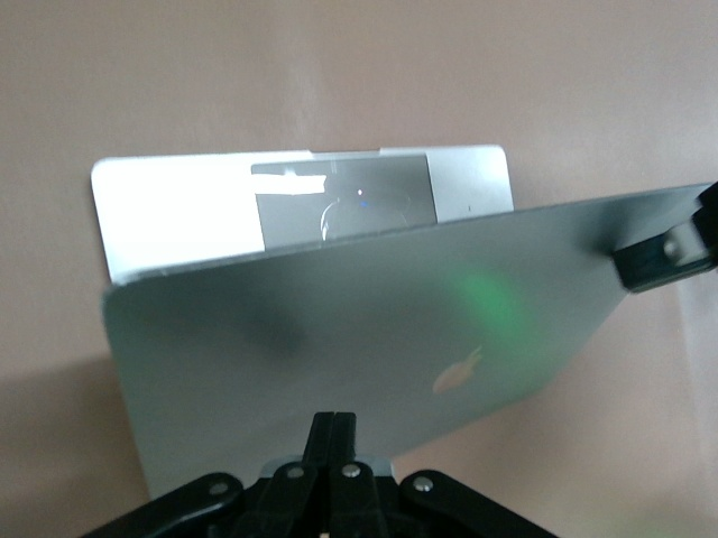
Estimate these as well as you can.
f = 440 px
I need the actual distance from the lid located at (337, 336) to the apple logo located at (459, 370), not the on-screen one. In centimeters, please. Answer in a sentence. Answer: The segment joining the lid located at (337, 336) and the apple logo located at (459, 370) has a length of 12.0 cm.
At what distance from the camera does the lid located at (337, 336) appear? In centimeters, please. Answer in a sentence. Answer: The lid located at (337, 336) lies at roughly 17.7 cm from the camera.
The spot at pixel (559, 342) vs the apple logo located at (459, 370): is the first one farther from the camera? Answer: yes
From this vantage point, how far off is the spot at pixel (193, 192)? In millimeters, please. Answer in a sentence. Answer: Looking through the camera, the spot at pixel (193, 192) is about 248 mm away.
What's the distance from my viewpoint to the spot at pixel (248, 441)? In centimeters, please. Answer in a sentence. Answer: The camera is separated from the spot at pixel (248, 441) by 19.3 cm.
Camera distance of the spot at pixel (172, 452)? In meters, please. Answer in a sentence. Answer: In this image, the depth of the spot at pixel (172, 452) is roughly 0.170 m.
